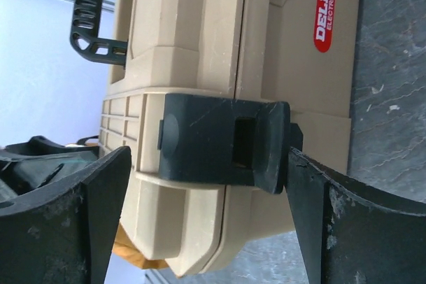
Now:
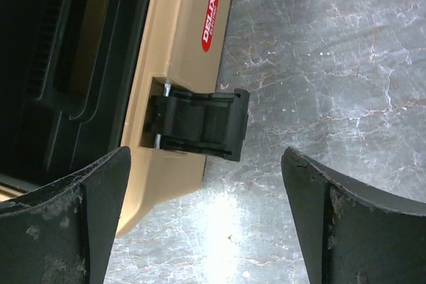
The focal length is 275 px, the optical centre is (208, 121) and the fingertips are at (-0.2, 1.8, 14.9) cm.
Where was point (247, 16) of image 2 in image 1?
out of view
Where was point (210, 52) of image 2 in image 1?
[332, 51]
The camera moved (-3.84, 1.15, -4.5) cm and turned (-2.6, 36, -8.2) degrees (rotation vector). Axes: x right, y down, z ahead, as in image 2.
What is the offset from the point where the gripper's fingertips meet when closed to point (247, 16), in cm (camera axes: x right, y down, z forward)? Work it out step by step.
Same point in image 1: out of view, so can't triangulate
Depth by eye ≈ 36.0 cm
Right of the camera = (x - centre x) · depth / focal length = (247 - 208) · 36.0 / 275 = 5.1 cm
Down from the camera = (y - centre y) · depth / focal length = (16 - 121) · 36.0 / 275 = -13.7 cm
From the fingertips = (right, down, depth) - fingertips = (5.1, -13.7, 36.0) - (-0.2, 1.8, 14.9) = (5.3, -15.5, 21.1) cm
Between the fingers? no
